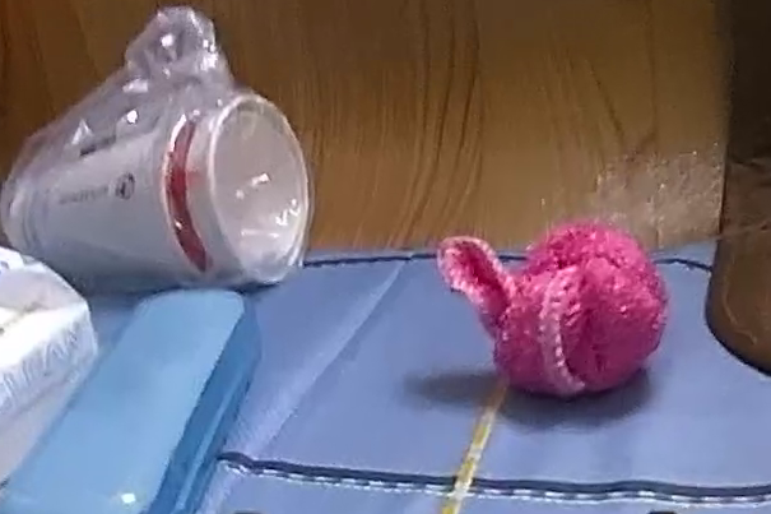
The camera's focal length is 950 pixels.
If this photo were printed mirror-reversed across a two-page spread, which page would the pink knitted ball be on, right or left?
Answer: left
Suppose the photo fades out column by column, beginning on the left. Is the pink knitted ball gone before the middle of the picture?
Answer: no
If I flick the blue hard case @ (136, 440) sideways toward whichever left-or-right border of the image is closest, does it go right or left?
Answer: left
